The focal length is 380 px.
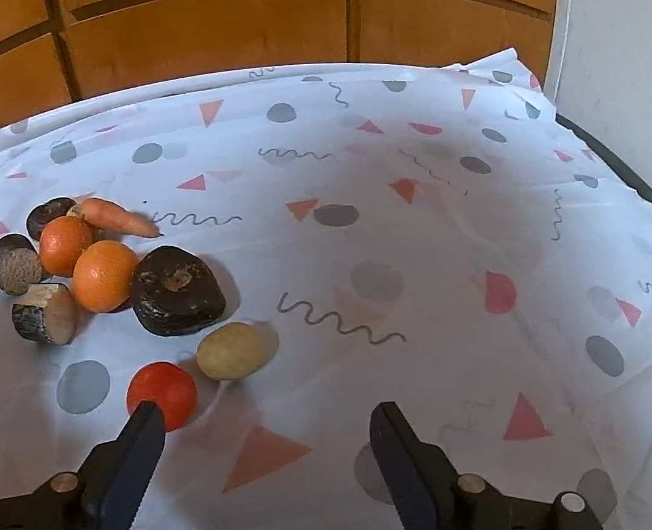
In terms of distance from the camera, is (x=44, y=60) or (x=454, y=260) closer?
(x=454, y=260)

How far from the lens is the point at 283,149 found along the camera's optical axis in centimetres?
33.5

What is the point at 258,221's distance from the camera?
25.4 centimetres

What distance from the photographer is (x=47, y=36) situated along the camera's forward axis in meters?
0.331

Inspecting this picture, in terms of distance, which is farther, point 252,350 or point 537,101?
point 537,101

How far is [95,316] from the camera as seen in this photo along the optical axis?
0.183 meters

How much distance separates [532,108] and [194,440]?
0.564 m

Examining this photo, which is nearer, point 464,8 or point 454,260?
point 454,260

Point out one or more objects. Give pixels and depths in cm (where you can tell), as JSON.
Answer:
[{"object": "carrot", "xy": [122, 216], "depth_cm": 22.4}, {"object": "potato", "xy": [231, 350], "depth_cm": 15.3}, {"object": "red tomato", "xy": [162, 393]}]

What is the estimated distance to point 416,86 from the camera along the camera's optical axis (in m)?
0.407

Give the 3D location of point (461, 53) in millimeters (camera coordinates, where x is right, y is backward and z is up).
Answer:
(226, -512, 338)

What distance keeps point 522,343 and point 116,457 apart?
0.193 meters

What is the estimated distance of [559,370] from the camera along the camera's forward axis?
17.1 cm

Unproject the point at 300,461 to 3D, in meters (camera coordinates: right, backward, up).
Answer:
(-0.008, -0.133, -0.076)

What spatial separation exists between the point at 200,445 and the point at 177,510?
0.097ft

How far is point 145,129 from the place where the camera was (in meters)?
0.342

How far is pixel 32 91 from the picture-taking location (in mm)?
369

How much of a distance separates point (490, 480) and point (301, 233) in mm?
179
